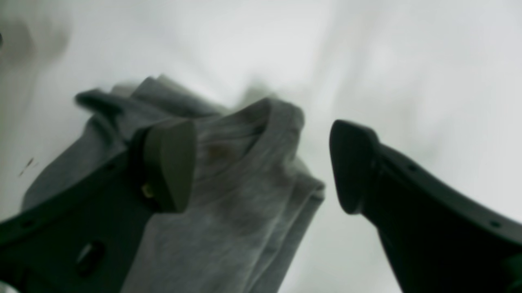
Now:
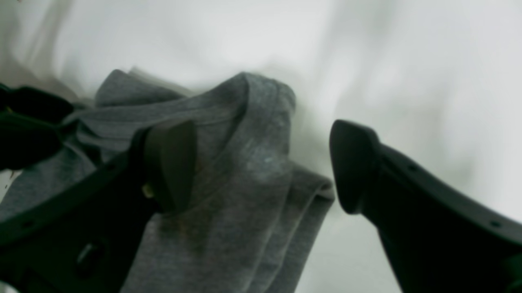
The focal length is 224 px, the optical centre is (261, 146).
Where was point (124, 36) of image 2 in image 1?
[147, 42]
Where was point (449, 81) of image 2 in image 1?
[418, 108]
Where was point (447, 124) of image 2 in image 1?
[414, 141]
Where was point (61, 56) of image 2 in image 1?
[84, 54]
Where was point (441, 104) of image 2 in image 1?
[411, 126]
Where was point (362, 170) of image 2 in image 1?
on the gripper
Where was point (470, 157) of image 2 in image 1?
[430, 168]
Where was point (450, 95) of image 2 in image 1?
[418, 119]
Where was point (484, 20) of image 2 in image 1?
[447, 63]
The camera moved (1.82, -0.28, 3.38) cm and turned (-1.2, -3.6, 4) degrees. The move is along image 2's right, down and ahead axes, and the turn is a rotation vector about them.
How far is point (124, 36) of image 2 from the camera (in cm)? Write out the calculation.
Match in image 1: (147, 42)
Lens distortion: small
With the camera's turn undone = (147, 42) rotated by (1.2, 3.6, -4) degrees = (156, 47)
Disparity in x = 156 - 124 = 32 px
Pixels from centre = 156 - 261 = -105 px
Depth = (focal length * move right - pixels from centre * move ahead) / disparity = (224 * 1.82 - (-105) * 3.38) / 32 = (407.68 - (-354.9)) / 32 = 762.58 / 32 = 23.8 cm
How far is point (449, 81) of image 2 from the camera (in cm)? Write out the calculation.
Match in image 1: (418, 108)
Lens distortion: small
With the camera's turn undone = (418, 108) rotated by (1.2, 3.6, -4) degrees = (437, 89)
Disparity in x = 437 - 449 = -12 px
Pixels from centre = 437 - 261 = 176 px
Depth = (focal length * move right - pixels from centre * move ahead) / disparity = (224 * 1.82 - 176 * 3.38) / (-12) = (407.68 - 594.88) / (-12) = -187.2 / (-12) = 15.6 cm
